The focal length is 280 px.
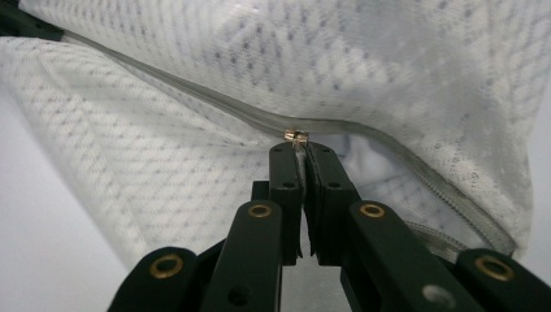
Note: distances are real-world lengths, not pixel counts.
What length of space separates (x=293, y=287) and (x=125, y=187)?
93mm

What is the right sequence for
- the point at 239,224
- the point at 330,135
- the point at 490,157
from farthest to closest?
the point at 330,135 → the point at 490,157 → the point at 239,224

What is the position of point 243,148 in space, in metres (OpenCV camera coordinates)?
(-0.015, -0.003, 0.138)

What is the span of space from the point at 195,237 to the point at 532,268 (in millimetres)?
143

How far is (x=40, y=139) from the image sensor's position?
15.5 cm

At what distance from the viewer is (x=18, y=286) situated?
0.136m

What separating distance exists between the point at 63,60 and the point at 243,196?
120 mm

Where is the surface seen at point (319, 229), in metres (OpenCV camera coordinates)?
(0.012, 0.021, 0.080)

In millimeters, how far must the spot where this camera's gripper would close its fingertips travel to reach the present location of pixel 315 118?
23

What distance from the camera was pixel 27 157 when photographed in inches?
6.22

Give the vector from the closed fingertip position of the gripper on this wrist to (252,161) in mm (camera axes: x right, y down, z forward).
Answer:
(-20, -4, 25)

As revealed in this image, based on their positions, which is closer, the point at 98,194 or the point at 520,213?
the point at 520,213

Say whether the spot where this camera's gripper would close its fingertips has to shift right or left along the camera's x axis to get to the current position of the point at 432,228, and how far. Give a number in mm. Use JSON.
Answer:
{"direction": "right", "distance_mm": 54}

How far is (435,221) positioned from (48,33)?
0.219m

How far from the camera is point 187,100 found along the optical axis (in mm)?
137

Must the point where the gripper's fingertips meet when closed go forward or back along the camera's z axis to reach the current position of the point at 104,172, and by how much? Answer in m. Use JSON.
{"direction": "forward", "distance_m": 0.030}

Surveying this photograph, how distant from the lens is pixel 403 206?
116 mm

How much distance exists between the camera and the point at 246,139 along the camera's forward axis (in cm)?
13.5

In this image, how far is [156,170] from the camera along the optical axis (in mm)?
139

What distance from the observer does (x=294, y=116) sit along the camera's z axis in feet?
0.383

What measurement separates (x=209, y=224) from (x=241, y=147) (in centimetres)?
3.9

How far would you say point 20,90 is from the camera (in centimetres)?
15.6

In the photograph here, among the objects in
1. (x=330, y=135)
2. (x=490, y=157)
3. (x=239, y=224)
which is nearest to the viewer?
(x=239, y=224)

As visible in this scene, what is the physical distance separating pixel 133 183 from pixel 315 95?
98 mm

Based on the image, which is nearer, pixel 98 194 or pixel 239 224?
pixel 239 224

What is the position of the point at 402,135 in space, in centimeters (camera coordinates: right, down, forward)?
(4.9, -0.8, 10.8)
